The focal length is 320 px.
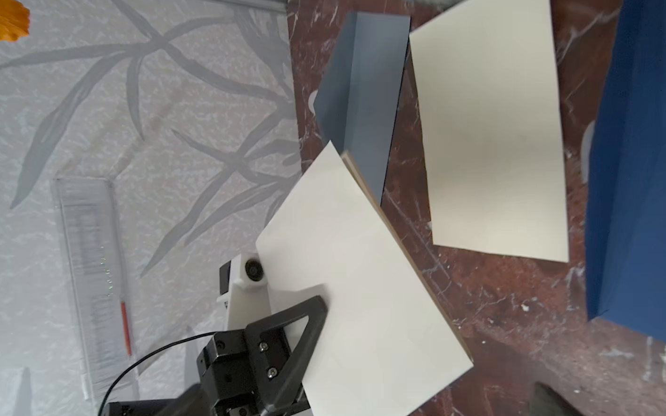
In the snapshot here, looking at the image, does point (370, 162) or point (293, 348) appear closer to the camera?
point (293, 348)

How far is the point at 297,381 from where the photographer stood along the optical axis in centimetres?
23.9

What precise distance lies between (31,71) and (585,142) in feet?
2.36

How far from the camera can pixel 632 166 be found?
182 mm

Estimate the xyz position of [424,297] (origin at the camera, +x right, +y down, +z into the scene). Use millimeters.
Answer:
(54, 49, 181)

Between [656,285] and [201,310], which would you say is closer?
[656,285]

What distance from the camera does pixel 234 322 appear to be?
29.3 centimetres

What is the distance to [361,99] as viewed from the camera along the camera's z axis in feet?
1.45

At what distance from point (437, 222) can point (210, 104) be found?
1.637 feet

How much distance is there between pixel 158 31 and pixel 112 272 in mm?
398

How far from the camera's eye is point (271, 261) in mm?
315

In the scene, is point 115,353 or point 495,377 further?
point 115,353

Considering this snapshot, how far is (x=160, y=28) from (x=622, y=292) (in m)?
0.72

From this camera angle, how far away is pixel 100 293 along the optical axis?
1.927ft

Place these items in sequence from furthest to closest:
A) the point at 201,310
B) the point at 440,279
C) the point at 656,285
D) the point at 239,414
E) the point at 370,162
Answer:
the point at 201,310, the point at 370,162, the point at 440,279, the point at 239,414, the point at 656,285

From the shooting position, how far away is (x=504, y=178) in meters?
0.26

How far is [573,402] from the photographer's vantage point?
0.23 m

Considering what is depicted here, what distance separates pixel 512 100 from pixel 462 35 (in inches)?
3.12

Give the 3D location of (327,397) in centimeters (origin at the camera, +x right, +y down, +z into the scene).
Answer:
(-0.3, 12.4, 22.1)

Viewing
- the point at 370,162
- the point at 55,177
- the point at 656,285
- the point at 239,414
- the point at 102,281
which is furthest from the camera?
the point at 102,281

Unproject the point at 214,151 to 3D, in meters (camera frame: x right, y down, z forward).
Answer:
(-0.226, -0.102, 0.651)

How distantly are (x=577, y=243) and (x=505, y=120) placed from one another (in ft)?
0.35

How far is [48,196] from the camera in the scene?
1.803ft
